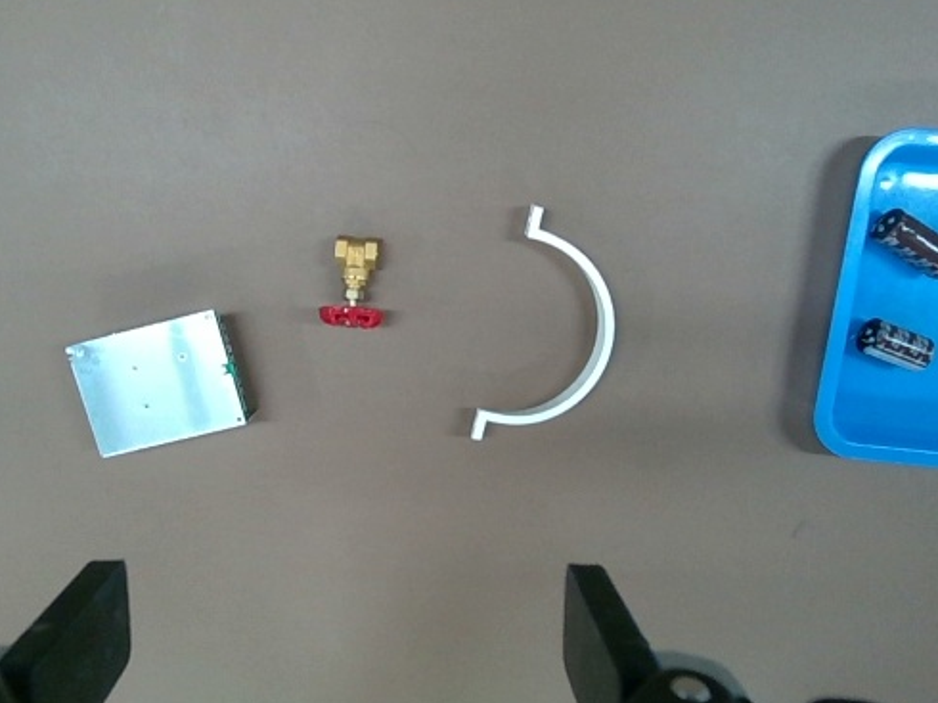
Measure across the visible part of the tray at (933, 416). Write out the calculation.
Physical span ~ 26.4 cm
Edges: (906, 131), (906, 462)
Apparent span = 462 - 131 = 331 px
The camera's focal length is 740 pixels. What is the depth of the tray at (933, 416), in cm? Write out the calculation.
Distance from the camera = focal length * physical span / apparent span = 740 * 26.4 / 331 = 59.0 cm
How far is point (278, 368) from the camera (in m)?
0.641
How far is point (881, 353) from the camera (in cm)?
59.1
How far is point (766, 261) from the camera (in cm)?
61.0
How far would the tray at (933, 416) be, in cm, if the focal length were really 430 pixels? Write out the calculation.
Distance from the camera = focal length * physical span / apparent span = 430 * 26.4 / 331 = 34.3 cm
